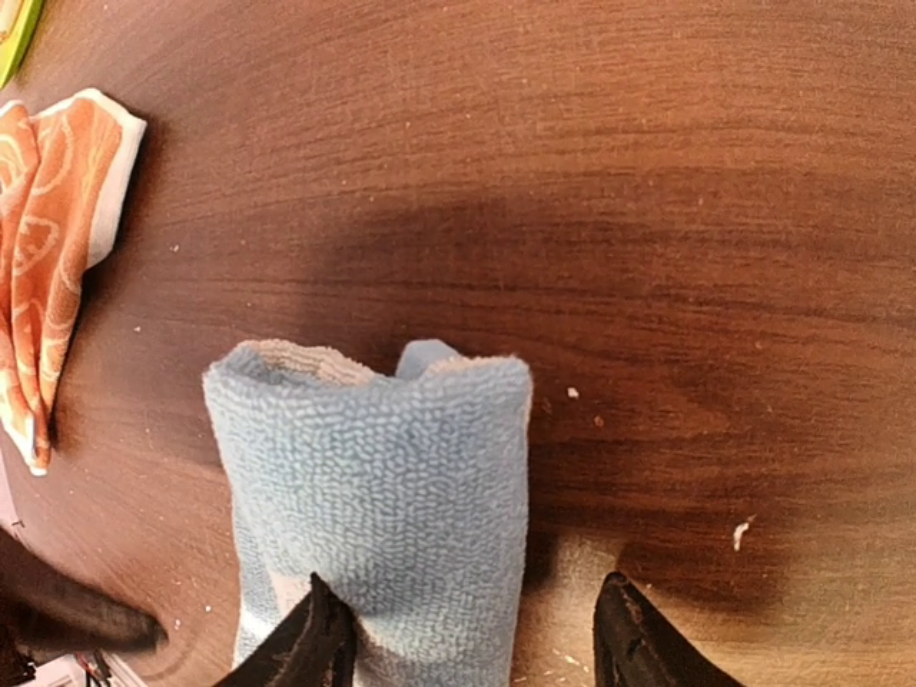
From the end effector fingertips to the orange towel located at (x=67, y=156) it is 290 mm.
